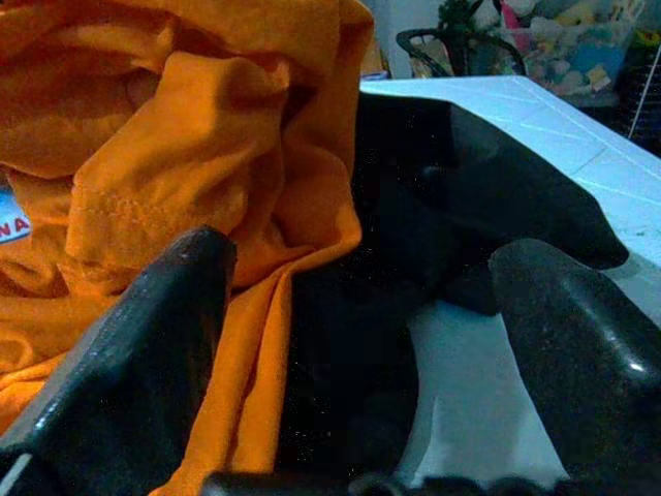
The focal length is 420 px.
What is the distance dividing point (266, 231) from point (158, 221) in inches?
1.45

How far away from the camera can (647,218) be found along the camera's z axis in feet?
0.850

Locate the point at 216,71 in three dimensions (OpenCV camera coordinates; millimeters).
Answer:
(-33, -50, 120)

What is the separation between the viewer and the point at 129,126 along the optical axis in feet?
0.406

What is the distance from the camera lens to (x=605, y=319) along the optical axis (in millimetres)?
66

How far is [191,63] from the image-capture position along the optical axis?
0.123m

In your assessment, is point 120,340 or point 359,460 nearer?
point 120,340

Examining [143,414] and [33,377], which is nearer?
[143,414]

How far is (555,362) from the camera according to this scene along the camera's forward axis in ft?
0.246

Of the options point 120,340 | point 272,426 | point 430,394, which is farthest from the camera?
point 430,394

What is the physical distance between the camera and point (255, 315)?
0.126 meters

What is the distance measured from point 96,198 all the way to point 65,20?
0.187 feet

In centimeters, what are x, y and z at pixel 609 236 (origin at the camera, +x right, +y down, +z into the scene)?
(14.9, -0.5, 21.9)

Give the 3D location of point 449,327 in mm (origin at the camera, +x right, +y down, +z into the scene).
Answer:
(52, 36, 180)

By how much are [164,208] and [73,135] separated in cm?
5.3

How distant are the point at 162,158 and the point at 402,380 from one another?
112 mm

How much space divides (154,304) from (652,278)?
0.238 meters

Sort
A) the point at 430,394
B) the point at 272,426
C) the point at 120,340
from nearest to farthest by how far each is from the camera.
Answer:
the point at 120,340 → the point at 272,426 → the point at 430,394

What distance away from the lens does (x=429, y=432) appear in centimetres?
14.6

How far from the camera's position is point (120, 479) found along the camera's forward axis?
0.060 meters

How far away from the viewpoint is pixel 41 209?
14.3 cm

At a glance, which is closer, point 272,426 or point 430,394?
point 272,426

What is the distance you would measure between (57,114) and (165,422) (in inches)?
4.79
